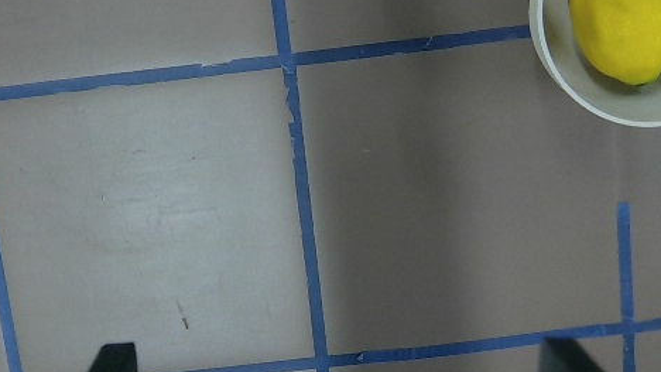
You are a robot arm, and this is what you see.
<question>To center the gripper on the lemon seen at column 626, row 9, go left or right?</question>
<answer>right</answer>
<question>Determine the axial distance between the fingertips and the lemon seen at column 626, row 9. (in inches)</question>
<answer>11</answer>
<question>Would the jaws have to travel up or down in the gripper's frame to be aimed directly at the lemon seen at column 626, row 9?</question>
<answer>up</answer>
